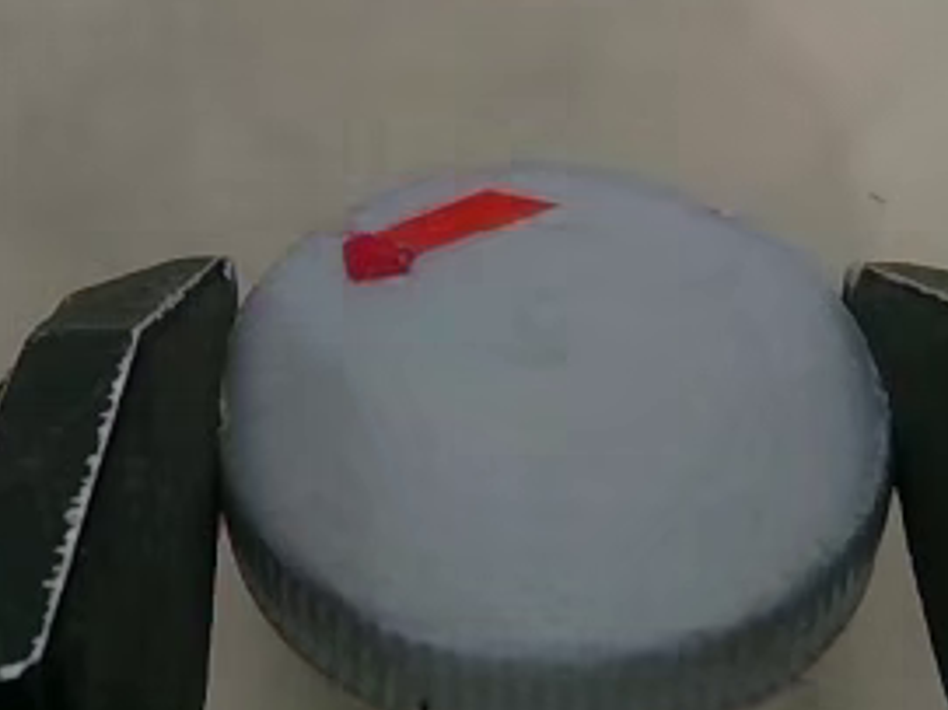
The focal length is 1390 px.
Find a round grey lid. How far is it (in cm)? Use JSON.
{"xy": [550, 438], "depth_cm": 8.6}
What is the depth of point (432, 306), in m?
0.09
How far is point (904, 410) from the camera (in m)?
0.09
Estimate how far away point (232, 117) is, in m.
0.13
